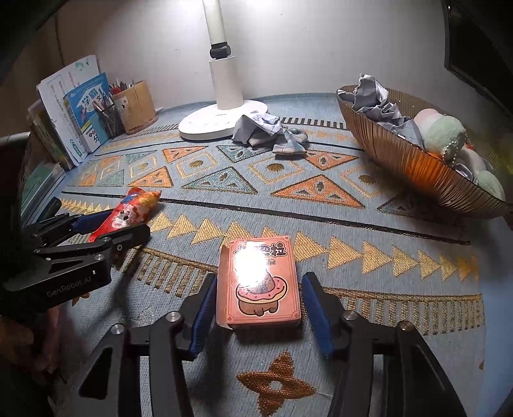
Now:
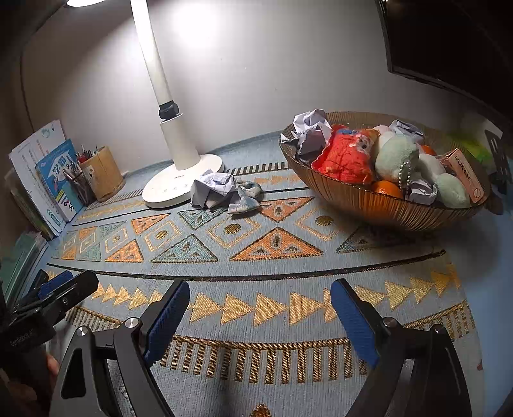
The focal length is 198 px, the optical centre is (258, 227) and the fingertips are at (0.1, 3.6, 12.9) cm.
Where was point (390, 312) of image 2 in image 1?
[420, 280]
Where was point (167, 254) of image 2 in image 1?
[200, 182]
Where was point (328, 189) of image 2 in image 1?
[384, 143]
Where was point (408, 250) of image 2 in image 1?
[440, 229]
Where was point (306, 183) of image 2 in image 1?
[361, 137]
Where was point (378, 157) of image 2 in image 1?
[428, 133]
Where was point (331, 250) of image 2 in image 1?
[372, 207]
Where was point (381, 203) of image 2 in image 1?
[432, 168]
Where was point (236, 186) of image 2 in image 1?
[283, 130]
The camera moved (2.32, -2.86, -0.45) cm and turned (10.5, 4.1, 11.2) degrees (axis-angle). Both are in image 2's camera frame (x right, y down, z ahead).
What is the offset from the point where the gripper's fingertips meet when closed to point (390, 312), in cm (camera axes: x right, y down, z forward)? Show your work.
Match in image 1: (420, 280)
Lens distortion: too large to triangulate
Depth by eye ~ 11.6 cm
Right of the camera ~ 10.0 cm
Down from the camera ~ 6.5 cm
Offset = (right, down, depth) - fingertips = (10.0, 6.5, 11.6) - (0.1, 3.6, 12.9) = (9.9, 2.9, -1.3) cm
Would the fingertips close on that exact spot? no
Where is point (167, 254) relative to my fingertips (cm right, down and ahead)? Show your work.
Match in image 1: (200, 182)
Lens distortion: too large to triangulate
Depth by eye ~ 20.9 cm
Right of the camera ~ -10.5 cm
Down from the camera ~ 3.2 cm
Offset = (right, down, depth) - fingertips = (-10.5, 3.2, 20.9) - (0.1, 3.6, 12.9) = (-10.6, -0.4, 8.0) cm
Would the fingertips close on that exact spot? no
